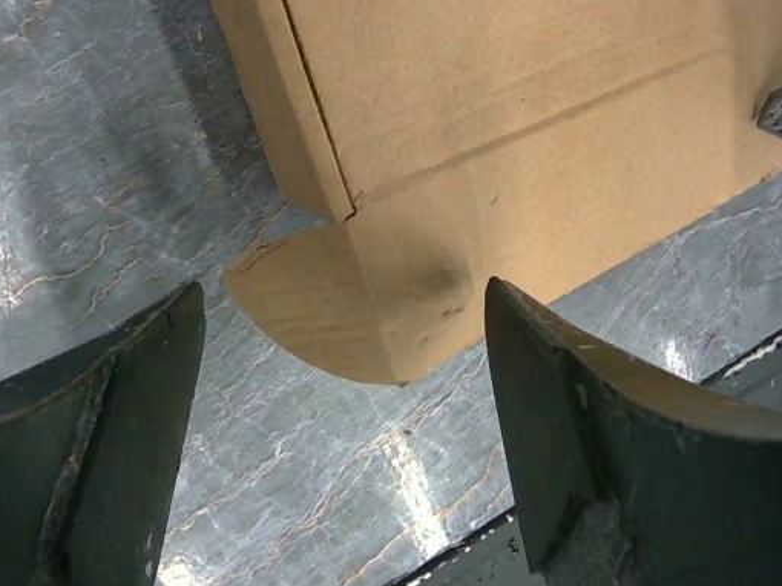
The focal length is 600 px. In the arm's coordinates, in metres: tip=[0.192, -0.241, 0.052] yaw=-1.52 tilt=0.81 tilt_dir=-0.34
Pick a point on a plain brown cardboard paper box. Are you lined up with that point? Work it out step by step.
Plain brown cardboard paper box: at (506, 59)
Going straight down, the gripper lands at: (341, 300)
Error right in the image ~ 0.040 m
Error up in the image ~ 0.059 m
Image right, in the arm's axes = (cos(yaw), sin(yaw)) = (cos(-1.52), sin(-1.52)) = (0.051, -0.999)
Image up, in the arm's axes = (-sin(yaw), cos(yaw)) = (0.999, 0.051)
Move = error right * image right + error up * image up = 0.040 * (0.051, -0.999) + 0.059 * (0.999, 0.051) = (0.061, -0.037) m
New position = tip + move = (0.192, -0.241) + (0.061, -0.037) = (0.253, -0.278) m
Distance to move = sqrt(0.061**2 + (-0.037)**2) = 0.071 m
Lined up (within 0.02 m)? 0.071 >= 0.02, so no
